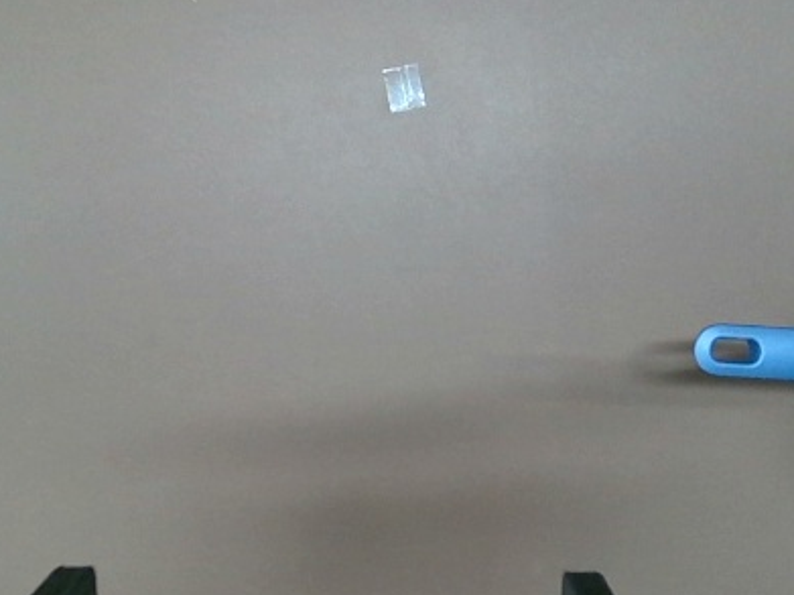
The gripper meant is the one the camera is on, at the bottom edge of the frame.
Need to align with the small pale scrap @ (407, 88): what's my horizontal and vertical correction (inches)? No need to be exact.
You'd go 1 inch to the right and 7 inches up.

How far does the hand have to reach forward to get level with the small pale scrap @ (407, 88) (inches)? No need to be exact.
15 inches from the fingertips.

